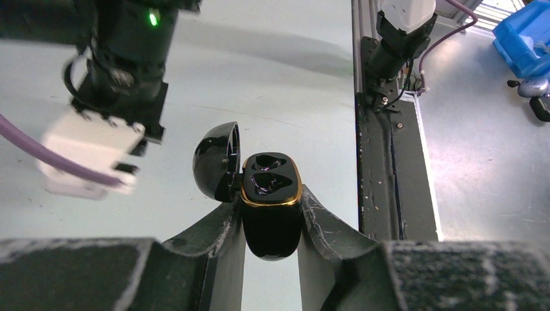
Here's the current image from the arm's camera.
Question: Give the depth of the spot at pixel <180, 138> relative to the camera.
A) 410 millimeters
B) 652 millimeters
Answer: A

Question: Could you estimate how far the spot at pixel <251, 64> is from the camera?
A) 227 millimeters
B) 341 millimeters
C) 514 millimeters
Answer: C

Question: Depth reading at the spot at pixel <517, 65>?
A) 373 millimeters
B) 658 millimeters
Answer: B

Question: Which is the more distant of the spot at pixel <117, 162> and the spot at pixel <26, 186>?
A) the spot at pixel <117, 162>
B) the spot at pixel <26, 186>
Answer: B

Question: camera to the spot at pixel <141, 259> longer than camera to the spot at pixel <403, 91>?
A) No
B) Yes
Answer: A

